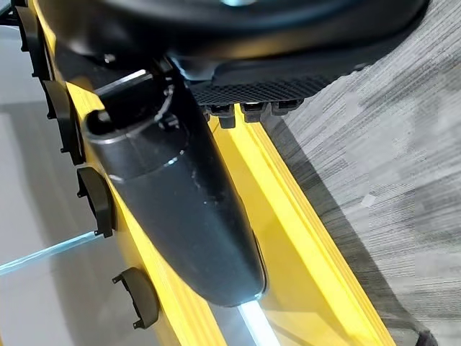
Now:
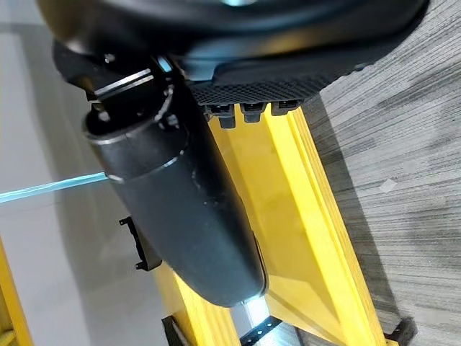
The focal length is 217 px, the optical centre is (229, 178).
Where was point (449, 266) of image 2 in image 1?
[447, 269]
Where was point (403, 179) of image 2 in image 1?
[380, 192]
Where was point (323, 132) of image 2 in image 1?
[299, 159]
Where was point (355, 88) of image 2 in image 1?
[317, 117]
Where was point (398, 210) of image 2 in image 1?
[384, 222]
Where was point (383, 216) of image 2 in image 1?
[373, 230]
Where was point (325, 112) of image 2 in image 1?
[296, 142]
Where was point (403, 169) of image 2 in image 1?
[379, 183]
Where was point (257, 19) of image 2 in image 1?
on the gripper
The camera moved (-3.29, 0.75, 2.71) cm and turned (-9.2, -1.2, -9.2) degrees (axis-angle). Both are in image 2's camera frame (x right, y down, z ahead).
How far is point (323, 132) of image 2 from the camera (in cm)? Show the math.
Same point in image 1: (299, 159)
Lens distortion: small
With the camera's turn undone = (299, 159) rotated by (9.2, 1.2, 9.2) degrees = (311, 135)
Parallax in x = 311 - 323 = -12 px
Pixels from centre = 311 - 229 = 82 px
Depth = (focal length × move right - pixels from centre × move ahead) / parallax = (217 × (-3.29) - 82 × 2.71) / (-12) = (-713.93 - 222.22) / (-12) = -936.15 / (-12) = 78.0 cm
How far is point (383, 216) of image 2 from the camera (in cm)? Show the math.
Same point in image 1: (373, 230)
Lens distortion: small
With the camera's turn undone = (373, 230) rotated by (9.2, 1.2, 9.2) degrees = (367, 217)
Parallax in x = 367 - 383 = -16 px
Pixels from centre = 367 - 229 = 138 px
Depth = (focal length × move right - pixels from centre × move ahead) / parallax = (217 × (-3.29) - 138 × 2.71) / (-16) = (-713.93 - 373.98) / (-16) = -1087.91 / (-16) = 68.0 cm
